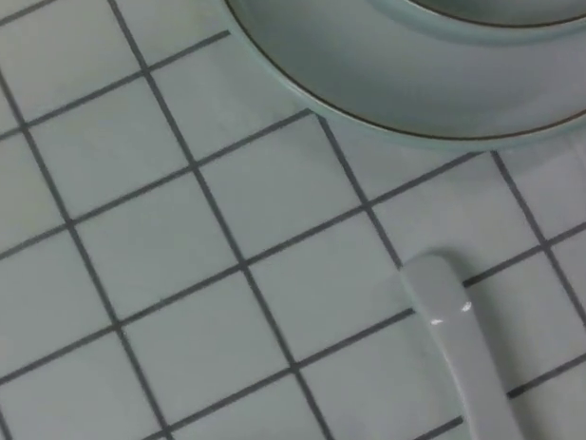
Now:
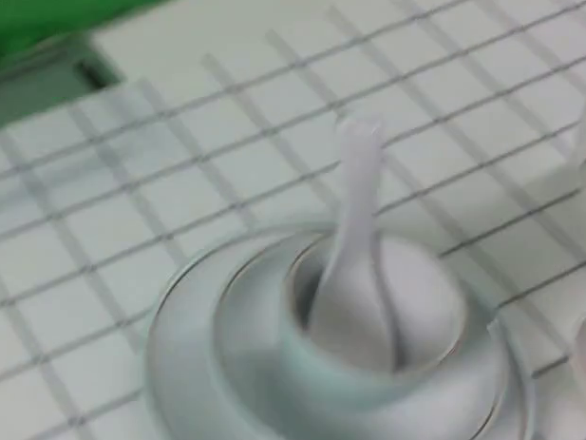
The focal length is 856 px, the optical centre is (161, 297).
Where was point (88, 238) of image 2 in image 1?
out of view
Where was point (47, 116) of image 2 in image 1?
out of view
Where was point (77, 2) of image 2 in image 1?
out of view
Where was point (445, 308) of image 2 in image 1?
out of view
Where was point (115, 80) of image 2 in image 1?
out of view
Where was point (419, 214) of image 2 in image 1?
out of view
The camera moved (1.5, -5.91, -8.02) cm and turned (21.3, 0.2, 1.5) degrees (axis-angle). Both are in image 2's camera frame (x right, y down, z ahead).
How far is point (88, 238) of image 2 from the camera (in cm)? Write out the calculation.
Same point in image 1: out of view, so can't triangulate
Estimated depth ~ 46.6 cm
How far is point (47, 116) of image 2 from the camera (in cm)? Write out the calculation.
Same point in image 1: out of view, so can't triangulate
Estimated depth ~ 51.0 cm
